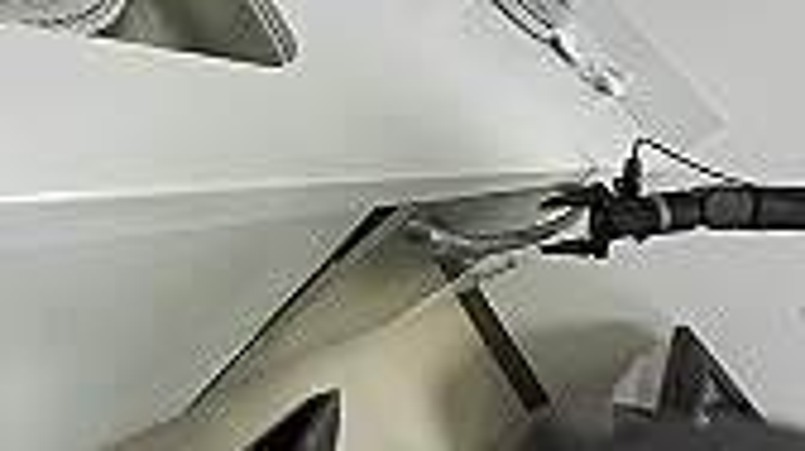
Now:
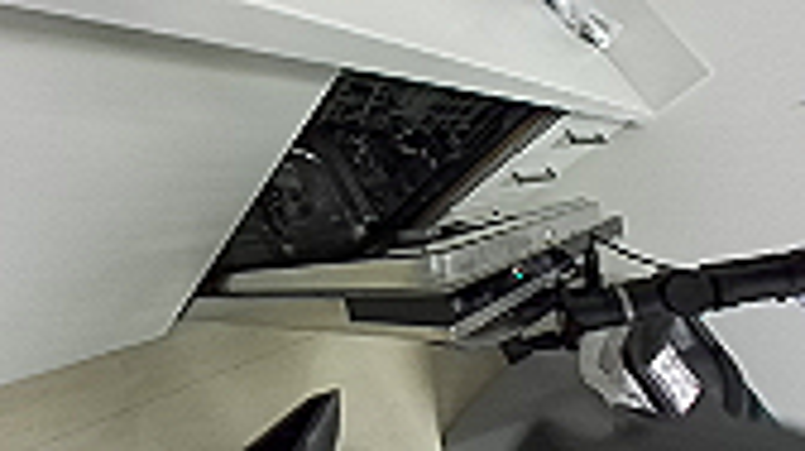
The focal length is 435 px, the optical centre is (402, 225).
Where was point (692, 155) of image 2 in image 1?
hidden
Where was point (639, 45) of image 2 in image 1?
[655, 93]
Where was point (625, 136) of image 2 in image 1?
hidden
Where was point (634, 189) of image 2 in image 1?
hidden
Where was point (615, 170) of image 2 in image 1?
hidden
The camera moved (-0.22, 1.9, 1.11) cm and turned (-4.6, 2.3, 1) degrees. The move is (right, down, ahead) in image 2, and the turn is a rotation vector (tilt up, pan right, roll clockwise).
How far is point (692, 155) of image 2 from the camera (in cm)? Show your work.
Match in image 1: hidden, so can't triangulate
Estimated depth ≈ 126.1 cm
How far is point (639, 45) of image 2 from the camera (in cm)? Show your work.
Match in image 1: (655, 93)
Lens distortion: small
Without the rotation = (655, 93) rotated by (4.6, -2.3, -1) degrees = (636, 53)
Shift in y = 53 - 45 = 8 px, too small to triangulate
Estimated depth ≈ 127.8 cm
